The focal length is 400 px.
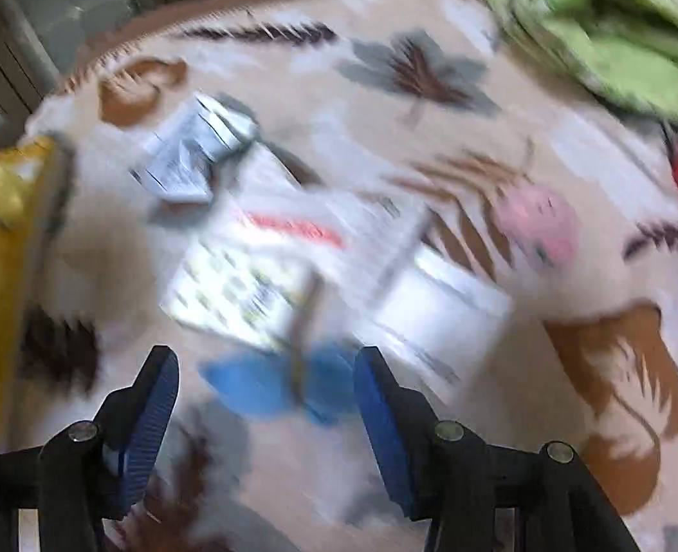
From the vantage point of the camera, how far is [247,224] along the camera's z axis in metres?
0.236

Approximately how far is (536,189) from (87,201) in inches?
13.42

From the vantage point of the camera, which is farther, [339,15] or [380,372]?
[339,15]

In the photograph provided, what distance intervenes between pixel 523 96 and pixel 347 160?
172mm

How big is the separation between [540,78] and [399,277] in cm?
23.9

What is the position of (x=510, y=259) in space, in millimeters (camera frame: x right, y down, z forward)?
(109, -9, 234)

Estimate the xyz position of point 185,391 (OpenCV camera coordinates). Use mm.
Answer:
(-86, 68, 210)

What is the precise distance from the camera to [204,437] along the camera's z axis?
0.198 m

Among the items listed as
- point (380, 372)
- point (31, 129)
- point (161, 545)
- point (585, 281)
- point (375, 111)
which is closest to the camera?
point (380, 372)

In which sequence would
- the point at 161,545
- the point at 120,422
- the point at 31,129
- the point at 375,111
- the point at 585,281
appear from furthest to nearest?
the point at 31,129
the point at 375,111
the point at 585,281
the point at 161,545
the point at 120,422

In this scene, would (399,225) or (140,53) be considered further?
(140,53)

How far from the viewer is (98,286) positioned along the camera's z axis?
0.244m

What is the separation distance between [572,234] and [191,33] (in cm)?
46.7

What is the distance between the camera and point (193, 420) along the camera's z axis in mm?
202

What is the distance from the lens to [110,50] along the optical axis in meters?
0.435

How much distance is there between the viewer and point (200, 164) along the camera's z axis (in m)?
0.273

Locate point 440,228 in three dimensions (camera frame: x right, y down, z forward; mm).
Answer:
(66, -29, 246)

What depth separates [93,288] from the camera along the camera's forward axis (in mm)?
244

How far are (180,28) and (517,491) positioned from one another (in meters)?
0.563

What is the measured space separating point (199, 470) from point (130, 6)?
3.581 ft

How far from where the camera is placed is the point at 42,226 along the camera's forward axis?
26.0cm

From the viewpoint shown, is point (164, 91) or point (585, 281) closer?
point (585, 281)

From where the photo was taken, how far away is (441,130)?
0.287 meters
